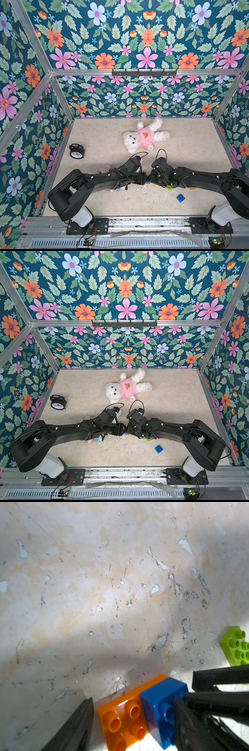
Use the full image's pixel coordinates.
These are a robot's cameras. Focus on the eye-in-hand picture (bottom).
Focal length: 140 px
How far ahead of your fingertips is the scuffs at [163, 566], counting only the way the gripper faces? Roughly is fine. 75 millimeters
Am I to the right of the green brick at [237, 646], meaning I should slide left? No
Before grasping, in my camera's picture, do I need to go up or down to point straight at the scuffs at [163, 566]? Up
